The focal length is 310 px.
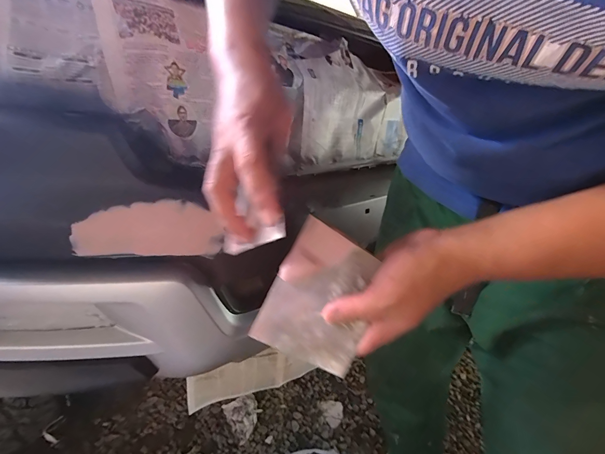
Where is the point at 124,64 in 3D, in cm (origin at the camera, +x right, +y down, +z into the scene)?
(-24.1, -21.9, 42.1)

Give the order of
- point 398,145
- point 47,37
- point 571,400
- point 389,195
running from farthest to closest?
1. point 398,145
2. point 389,195
3. point 47,37
4. point 571,400

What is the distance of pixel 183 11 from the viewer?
0.452m

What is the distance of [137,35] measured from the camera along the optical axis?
0.413 meters

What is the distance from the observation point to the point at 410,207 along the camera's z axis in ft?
1.561

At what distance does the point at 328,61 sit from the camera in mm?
674

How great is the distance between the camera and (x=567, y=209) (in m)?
0.242

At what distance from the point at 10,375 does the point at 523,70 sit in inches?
31.21

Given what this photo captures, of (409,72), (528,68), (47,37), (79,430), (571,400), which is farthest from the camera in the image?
(79,430)

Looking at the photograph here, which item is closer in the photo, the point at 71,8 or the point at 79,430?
the point at 71,8

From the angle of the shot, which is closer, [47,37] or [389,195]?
[47,37]

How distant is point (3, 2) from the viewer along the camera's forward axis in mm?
376

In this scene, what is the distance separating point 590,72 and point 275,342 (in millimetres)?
286

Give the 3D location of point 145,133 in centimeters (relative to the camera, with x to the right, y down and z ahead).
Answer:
(-23.9, -14.1, 47.2)

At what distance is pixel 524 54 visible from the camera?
0.183m

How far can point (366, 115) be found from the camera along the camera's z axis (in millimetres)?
748

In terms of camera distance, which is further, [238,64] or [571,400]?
[571,400]

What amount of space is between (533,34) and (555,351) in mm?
349

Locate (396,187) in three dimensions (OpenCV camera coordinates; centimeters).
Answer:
(15.5, -6.5, 51.3)

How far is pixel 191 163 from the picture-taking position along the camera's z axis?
20.21 inches

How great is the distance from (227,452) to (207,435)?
99mm

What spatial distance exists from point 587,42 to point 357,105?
0.584 meters

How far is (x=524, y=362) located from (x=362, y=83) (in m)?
0.619
